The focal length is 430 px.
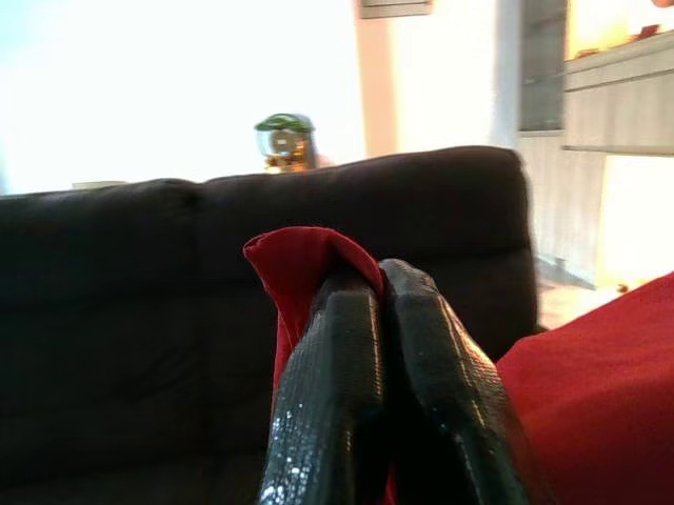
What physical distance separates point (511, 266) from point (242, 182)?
539 mm

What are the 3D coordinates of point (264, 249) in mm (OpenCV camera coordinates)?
(-15, 0, 88)

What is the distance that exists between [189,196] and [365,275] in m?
0.803

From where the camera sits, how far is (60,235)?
775mm

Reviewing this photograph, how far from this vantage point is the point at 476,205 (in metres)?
0.797

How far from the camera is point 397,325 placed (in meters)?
0.065

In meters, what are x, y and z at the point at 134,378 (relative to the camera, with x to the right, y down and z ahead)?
(-0.377, 0.236, 0.782)

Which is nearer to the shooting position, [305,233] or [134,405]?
[305,233]

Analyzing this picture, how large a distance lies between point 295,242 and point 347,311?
0.025 metres

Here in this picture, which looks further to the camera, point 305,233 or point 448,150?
point 448,150

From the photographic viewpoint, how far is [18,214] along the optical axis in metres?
0.780

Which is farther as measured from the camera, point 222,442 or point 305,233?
point 222,442

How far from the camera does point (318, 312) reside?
69 millimetres

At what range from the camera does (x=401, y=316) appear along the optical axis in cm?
6.6

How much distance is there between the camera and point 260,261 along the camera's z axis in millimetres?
89

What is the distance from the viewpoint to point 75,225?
2.560 feet

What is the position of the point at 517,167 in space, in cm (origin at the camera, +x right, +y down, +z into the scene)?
(34.5, -16.0, 82.9)

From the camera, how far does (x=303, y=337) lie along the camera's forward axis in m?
0.068

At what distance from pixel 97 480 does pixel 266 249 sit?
0.908 m

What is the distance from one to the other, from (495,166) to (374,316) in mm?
820
